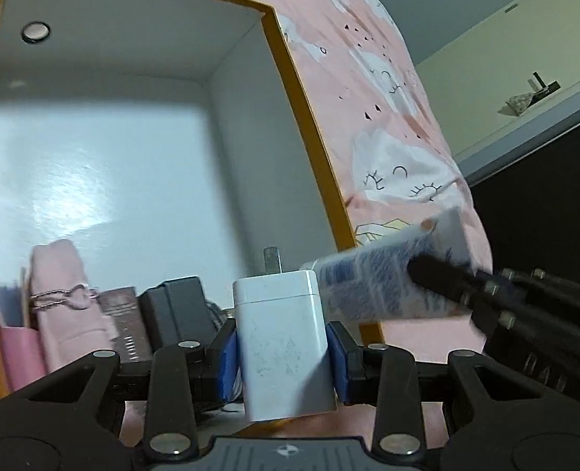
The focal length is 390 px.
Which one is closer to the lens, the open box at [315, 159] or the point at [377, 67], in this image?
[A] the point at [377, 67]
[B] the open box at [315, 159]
B

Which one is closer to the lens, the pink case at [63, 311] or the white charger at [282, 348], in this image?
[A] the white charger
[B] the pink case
A

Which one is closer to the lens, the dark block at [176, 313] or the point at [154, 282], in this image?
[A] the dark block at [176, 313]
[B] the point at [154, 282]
A

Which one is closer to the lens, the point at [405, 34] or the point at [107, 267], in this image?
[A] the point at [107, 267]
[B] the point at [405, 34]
A

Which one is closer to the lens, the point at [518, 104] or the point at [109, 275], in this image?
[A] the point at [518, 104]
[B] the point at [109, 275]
B

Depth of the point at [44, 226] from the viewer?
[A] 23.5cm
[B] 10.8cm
A

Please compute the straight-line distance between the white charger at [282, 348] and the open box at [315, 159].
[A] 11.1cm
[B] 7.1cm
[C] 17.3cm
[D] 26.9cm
C

